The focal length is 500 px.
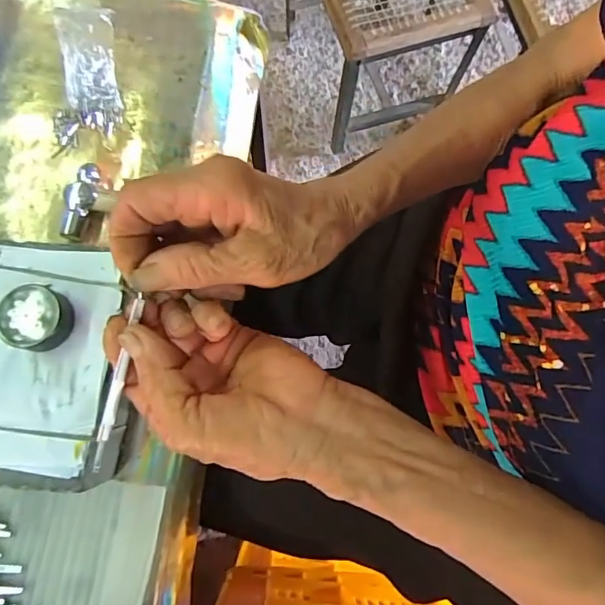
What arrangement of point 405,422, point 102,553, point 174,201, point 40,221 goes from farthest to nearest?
1. point 40,221
2. point 102,553
3. point 405,422
4. point 174,201

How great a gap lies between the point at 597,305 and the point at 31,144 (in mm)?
428

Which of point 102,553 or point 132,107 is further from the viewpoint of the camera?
point 132,107

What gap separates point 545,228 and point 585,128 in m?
0.054

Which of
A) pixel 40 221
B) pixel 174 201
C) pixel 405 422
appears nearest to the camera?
pixel 174 201

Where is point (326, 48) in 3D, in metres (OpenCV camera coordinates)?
(0.055, -0.592, 1.130)

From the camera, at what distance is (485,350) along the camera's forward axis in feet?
0.970

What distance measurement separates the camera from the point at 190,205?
0.208 m

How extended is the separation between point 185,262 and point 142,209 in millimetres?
28

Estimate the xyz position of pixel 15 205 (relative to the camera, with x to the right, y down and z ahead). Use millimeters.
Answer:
(-231, -79, 398)

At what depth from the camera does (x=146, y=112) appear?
419 millimetres

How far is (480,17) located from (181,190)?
74.0cm

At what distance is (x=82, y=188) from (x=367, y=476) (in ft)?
1.006

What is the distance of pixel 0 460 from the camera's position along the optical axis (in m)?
0.291

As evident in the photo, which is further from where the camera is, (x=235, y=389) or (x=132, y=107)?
(x=132, y=107)

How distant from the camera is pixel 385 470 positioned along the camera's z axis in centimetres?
22.3

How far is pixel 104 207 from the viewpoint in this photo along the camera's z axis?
389mm

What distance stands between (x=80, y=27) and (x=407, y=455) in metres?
0.425

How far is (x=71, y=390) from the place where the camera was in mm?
302

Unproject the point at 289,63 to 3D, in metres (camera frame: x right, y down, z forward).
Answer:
(-0.029, -0.545, 1.111)

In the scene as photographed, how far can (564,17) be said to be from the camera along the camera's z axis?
3.793 feet

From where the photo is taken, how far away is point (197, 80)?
1.406 feet

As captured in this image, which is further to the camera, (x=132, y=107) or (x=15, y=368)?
(x=132, y=107)
